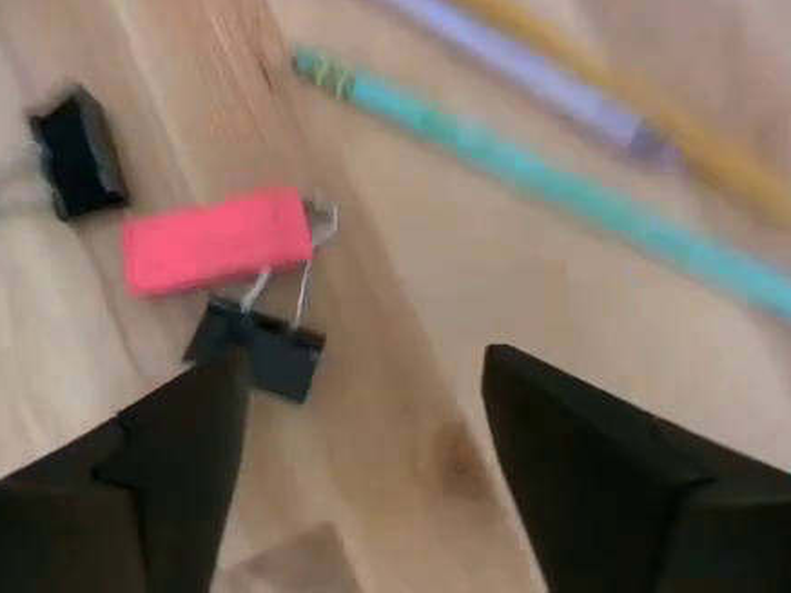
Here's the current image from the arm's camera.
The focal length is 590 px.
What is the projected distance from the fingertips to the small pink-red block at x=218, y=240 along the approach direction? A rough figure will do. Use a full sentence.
Depth-wise, along the approach, the small pink-red block at x=218, y=240 lies in front of the fingers by 5 centimetres.
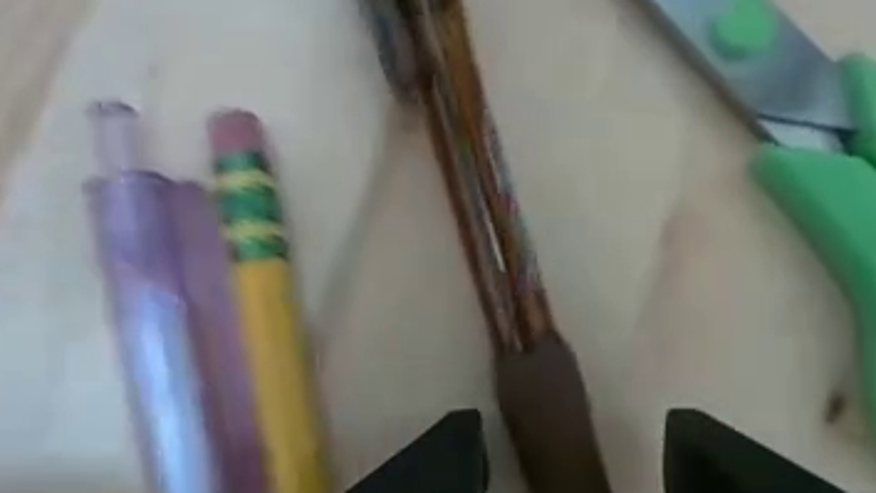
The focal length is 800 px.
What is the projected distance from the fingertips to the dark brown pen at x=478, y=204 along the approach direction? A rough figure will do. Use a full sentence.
Depth-wise, along the approach, the dark brown pen at x=478, y=204 lies in front of the fingers by 1 centimetre.
